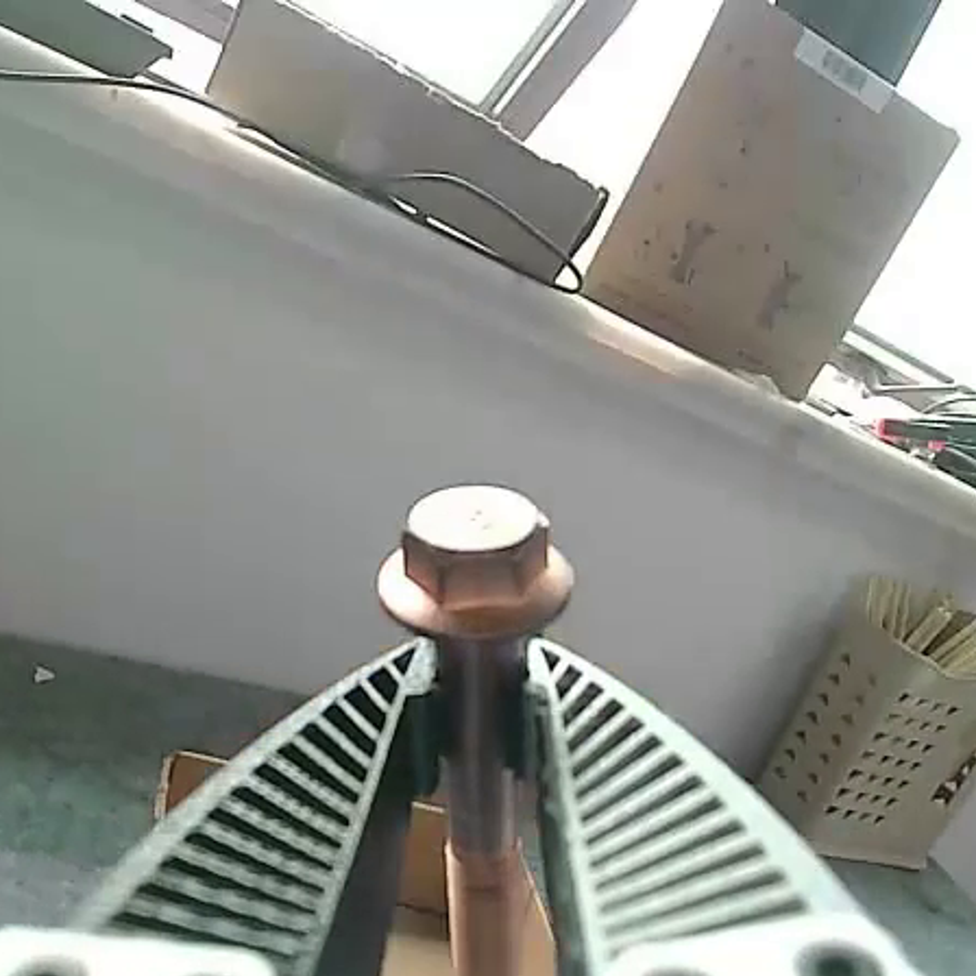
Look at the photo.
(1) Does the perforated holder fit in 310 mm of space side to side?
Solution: yes
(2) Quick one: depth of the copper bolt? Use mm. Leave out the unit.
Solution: 118
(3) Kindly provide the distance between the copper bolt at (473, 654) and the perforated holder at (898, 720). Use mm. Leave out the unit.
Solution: 618
